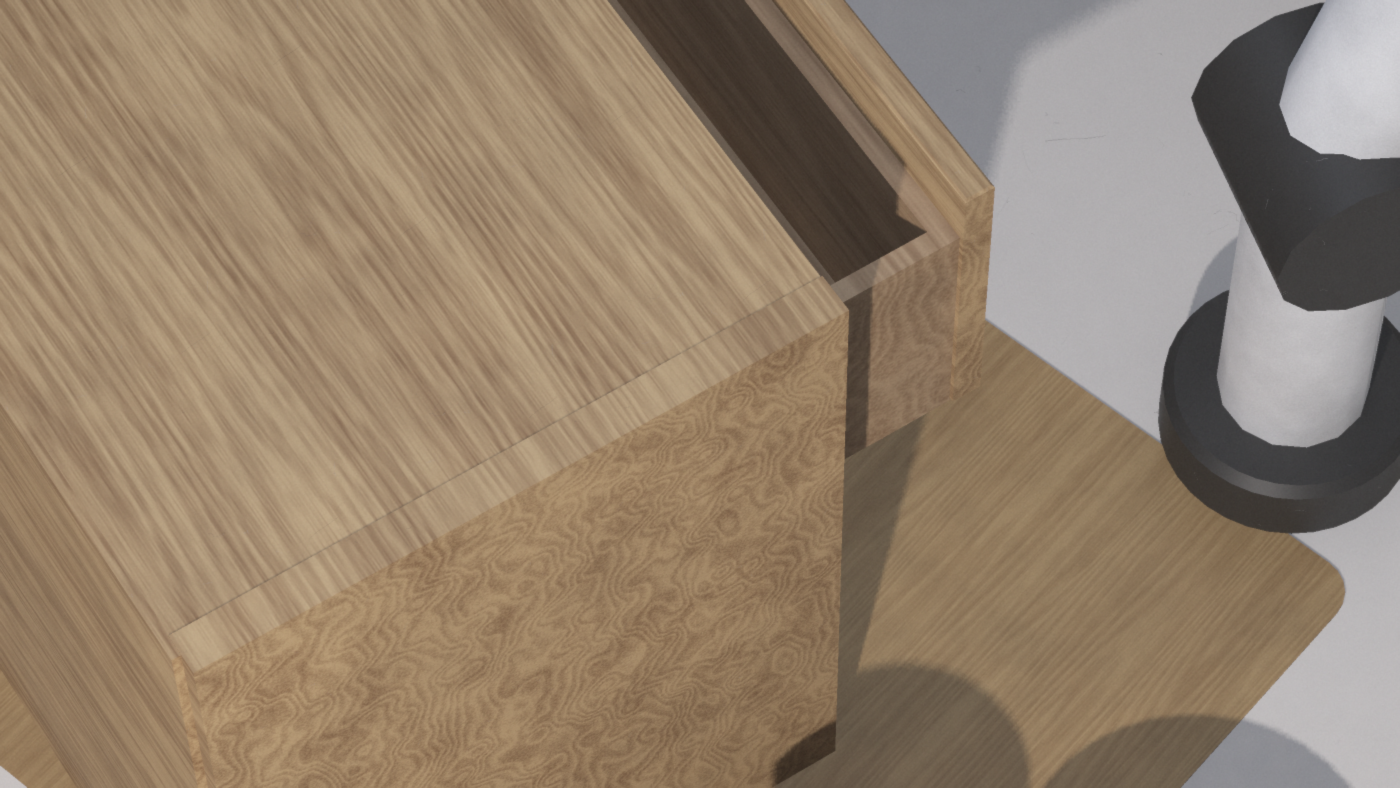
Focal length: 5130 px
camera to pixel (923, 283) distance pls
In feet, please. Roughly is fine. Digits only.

6

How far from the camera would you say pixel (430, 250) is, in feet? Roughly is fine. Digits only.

6

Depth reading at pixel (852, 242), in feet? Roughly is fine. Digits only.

6

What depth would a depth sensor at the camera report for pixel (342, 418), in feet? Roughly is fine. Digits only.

5

